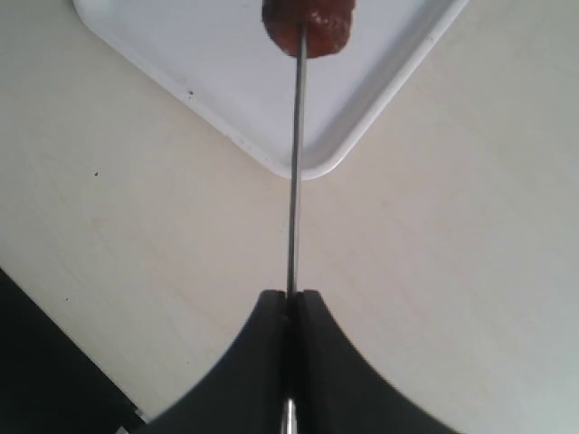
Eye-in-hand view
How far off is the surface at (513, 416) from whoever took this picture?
around 10.8 inches
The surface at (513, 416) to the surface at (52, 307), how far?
around 11.6 inches
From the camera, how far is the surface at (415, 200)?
around 10.6 inches
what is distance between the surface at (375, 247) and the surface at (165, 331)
around 5.6 inches
